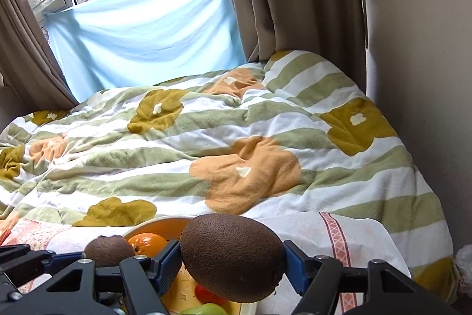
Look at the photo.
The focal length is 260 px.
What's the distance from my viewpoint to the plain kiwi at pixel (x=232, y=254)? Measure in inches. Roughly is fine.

4 inches

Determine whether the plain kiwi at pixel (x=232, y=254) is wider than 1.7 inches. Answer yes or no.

yes

